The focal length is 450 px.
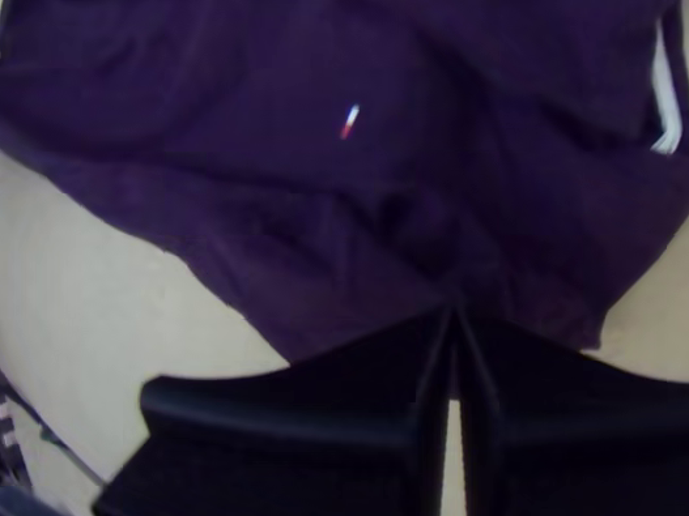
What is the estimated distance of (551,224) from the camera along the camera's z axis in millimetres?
152

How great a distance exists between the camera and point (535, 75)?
136mm

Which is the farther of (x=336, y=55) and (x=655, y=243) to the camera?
(x=336, y=55)

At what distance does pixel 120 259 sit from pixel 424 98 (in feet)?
0.694

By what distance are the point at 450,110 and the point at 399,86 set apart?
22mm

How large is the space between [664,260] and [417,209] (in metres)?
0.106

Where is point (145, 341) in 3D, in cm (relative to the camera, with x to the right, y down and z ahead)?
(-12.8, 5.5, 26.3)

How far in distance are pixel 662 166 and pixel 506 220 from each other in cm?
6.2

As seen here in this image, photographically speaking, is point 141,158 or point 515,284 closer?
point 515,284

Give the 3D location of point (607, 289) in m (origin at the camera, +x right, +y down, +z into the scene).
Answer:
(0.098, 0.014, 0.150)

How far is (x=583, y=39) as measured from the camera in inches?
5.06

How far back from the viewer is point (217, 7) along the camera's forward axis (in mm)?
202

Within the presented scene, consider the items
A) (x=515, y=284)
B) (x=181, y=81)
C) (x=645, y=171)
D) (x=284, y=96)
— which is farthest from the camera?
(x=181, y=81)

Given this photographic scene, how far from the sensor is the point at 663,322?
0.154 meters

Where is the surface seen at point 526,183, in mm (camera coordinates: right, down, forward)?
(66, -27, 154)

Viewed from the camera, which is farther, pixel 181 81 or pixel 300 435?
pixel 181 81

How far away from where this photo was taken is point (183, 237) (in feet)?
0.684

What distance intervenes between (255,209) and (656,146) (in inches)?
6.52

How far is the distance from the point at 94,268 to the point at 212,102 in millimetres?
154

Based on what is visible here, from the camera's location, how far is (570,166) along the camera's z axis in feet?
0.469

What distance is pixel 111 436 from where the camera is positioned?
11.92 inches

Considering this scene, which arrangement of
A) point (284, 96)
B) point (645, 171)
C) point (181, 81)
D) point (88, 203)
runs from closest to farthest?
point (645, 171)
point (284, 96)
point (181, 81)
point (88, 203)

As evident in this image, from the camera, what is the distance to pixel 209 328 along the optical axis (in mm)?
239
